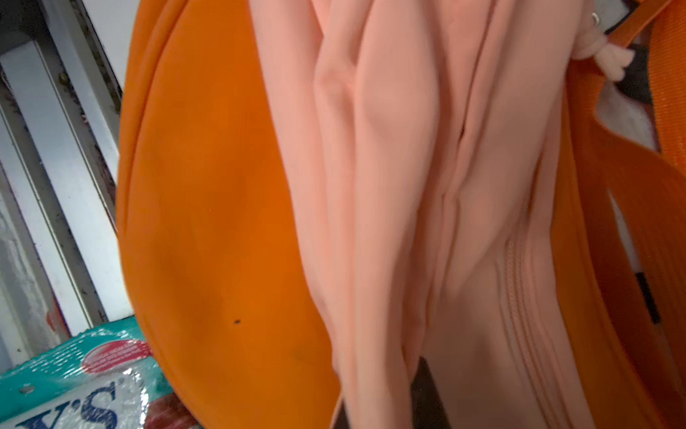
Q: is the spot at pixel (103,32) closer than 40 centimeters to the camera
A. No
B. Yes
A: B
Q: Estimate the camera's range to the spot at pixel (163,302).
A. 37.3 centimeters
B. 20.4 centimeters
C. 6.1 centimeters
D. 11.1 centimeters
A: D
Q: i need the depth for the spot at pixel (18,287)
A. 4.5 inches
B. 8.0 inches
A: B
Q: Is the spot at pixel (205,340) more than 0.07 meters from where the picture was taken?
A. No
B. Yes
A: B
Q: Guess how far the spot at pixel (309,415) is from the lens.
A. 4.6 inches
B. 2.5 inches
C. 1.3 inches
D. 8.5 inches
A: A
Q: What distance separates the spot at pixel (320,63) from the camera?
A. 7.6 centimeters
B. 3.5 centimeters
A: A
